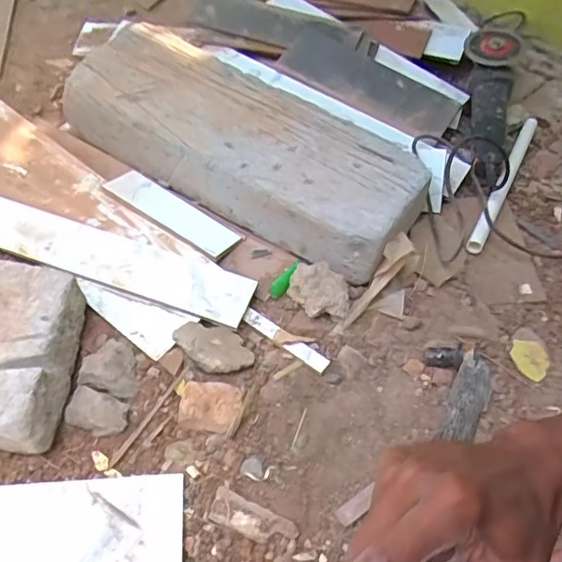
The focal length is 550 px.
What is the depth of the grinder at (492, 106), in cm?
88.8
